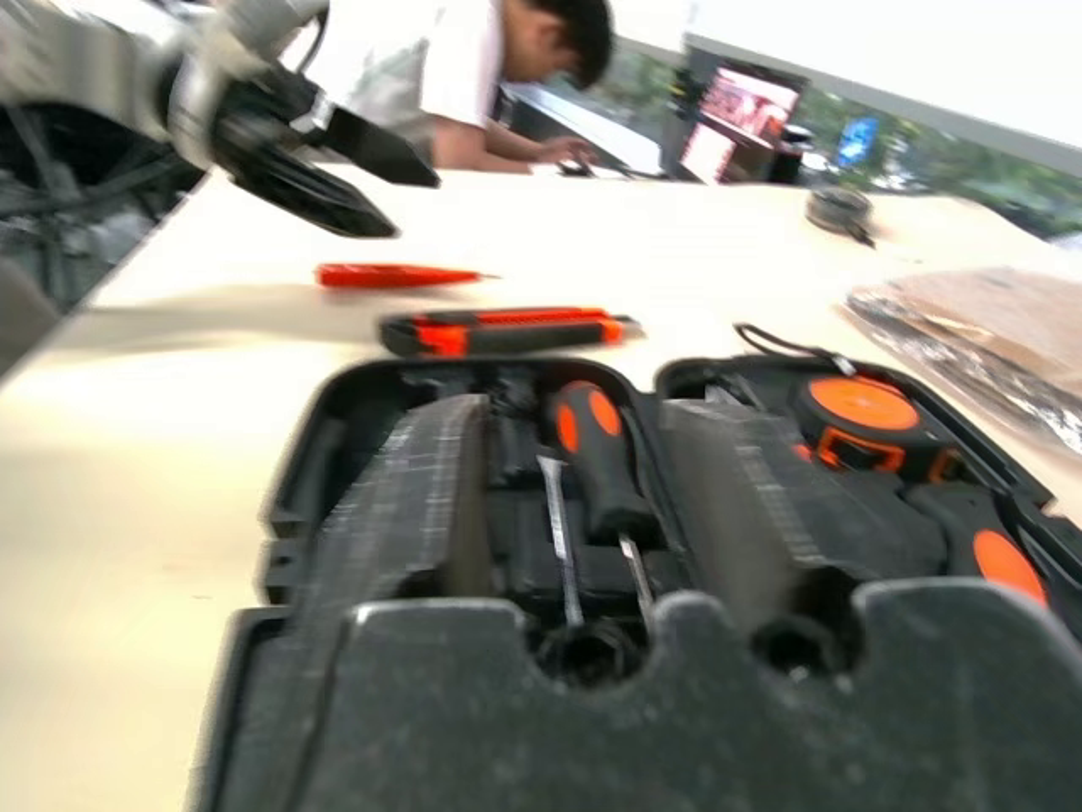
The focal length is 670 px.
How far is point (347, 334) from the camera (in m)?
0.378
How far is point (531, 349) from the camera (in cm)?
37.6
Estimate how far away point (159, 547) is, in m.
0.241
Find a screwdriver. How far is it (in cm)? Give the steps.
Position in the image: (592, 435)
Edges: (587, 506), (637, 489)
Size in the image = √((637 - 587)² + (506 - 489)²) = 53 px
Physical size ≈ 2.0 cm
Distance = focal length · physical size / size in the image = 670 · 2.0 / 53 = 25.3 cm
